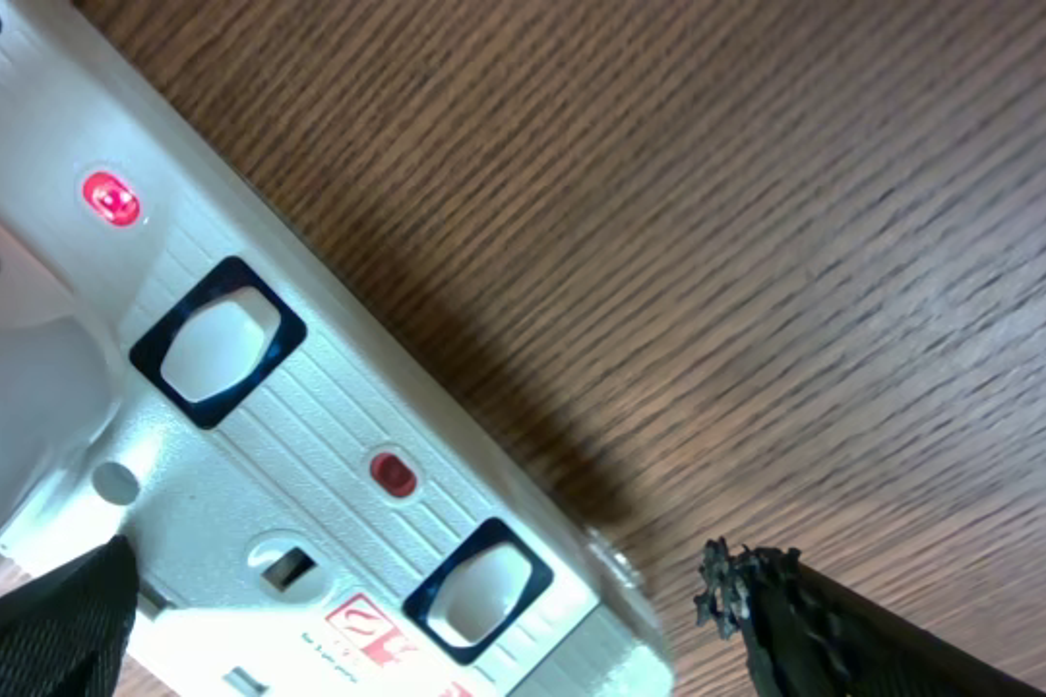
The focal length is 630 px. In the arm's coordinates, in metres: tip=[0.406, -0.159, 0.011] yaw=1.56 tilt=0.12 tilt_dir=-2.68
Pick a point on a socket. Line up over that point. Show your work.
Socket: at (262, 436)
Spot straight below the gripper: (438, 573)
Error right in the image ≈ -0.025 m
Error up in the image ≈ 0.022 m
Image right, in the arm's axes = (cos(yaw), sin(yaw)) = (cos(1.56), sin(1.56)) = (0.011, 1.000)
Image up, in the arm's axes = (-sin(yaw), cos(yaw)) = (-1.000, 0.011)
Move = error right × image right + error up × image up = -0.025 × (0.011, 1.000) + 0.022 × (-1.000, 0.011) = (-0.022, -0.025) m
Target = tip + move = (0.406, -0.159) + (-0.022, -0.025) = (0.384, -0.184) m
Length of the move = √((-0.022)² + (-0.025)²) = 0.033 m
Lined up before moving (within 0.02 m)? 0.033 ≥ 0.02, so no
